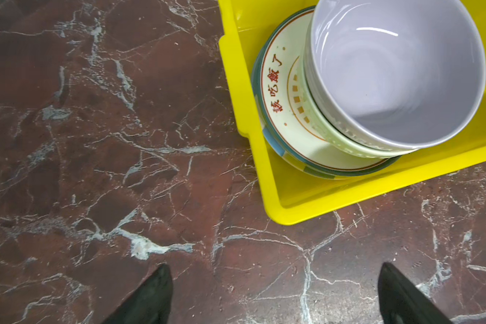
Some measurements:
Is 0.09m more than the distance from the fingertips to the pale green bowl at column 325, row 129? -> No
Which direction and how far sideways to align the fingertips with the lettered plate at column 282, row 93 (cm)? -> Right by 1.2cm
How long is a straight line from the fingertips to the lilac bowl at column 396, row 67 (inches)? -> 9.5in
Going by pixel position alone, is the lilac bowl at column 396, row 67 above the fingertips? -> Yes
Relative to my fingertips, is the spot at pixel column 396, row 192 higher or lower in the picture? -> Higher
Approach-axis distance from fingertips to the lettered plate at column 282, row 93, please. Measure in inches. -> 8.7in
